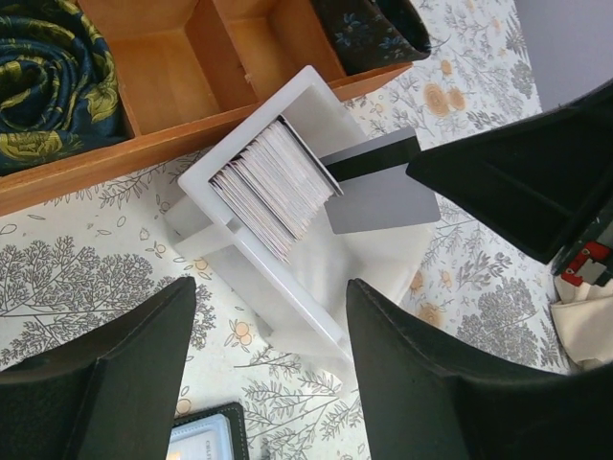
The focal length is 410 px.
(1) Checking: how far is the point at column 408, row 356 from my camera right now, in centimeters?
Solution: 8.4cm
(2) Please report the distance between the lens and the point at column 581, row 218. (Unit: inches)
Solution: 6.7in
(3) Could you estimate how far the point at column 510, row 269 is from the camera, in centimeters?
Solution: 48.4cm
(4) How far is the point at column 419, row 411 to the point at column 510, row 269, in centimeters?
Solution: 45.8cm
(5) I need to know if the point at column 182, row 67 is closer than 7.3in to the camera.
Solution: no
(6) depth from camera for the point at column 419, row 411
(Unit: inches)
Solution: 3.1in
